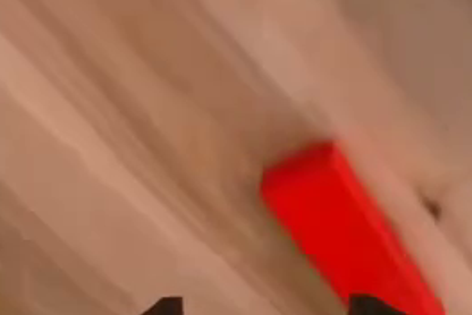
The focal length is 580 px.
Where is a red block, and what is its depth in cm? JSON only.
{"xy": [315, 194], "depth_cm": 20.0}
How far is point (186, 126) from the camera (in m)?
0.20
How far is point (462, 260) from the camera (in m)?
0.22
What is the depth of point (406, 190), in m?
0.21
